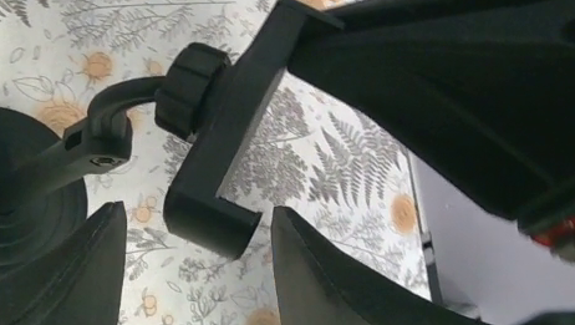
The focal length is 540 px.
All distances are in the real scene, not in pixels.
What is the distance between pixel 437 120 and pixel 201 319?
0.277 metres

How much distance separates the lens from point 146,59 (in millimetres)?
378

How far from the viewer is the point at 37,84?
31.9 centimetres

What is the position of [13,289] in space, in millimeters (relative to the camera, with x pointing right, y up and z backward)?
(-45, -21, -83)

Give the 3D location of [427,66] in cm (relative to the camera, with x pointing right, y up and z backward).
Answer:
(3.7, 2.6, -15.0)

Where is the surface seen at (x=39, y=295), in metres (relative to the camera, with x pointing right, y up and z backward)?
(-0.040, -0.021, -0.081)

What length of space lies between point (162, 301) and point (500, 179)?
0.266 meters

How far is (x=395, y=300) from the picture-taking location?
0.087 metres

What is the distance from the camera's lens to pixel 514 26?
129 mm

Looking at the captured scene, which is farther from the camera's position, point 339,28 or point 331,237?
point 331,237

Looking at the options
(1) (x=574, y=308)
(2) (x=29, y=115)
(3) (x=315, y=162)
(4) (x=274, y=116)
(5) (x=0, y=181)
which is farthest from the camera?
(1) (x=574, y=308)

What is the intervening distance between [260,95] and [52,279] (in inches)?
2.90

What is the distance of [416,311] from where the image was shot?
0.269 feet

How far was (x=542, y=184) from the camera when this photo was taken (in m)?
0.156

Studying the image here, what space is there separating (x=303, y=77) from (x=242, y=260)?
27.2 centimetres

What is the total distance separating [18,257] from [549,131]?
0.883ft

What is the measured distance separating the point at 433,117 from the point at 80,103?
0.823ft

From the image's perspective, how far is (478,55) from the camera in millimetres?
140

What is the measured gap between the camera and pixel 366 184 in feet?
1.761

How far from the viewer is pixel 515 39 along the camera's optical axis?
12.8cm

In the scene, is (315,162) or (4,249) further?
(315,162)

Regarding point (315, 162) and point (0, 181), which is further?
point (315, 162)

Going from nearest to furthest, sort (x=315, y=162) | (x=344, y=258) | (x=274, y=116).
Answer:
1. (x=344, y=258)
2. (x=274, y=116)
3. (x=315, y=162)
